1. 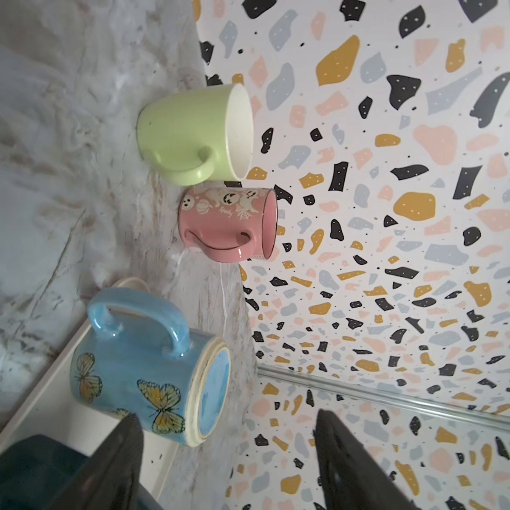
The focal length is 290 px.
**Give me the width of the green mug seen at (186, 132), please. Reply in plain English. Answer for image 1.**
About 0.123 m.

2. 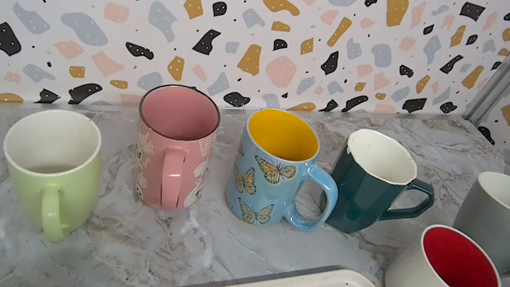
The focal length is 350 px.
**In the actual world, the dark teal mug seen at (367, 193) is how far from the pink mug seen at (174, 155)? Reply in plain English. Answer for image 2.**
roughly 0.222 m

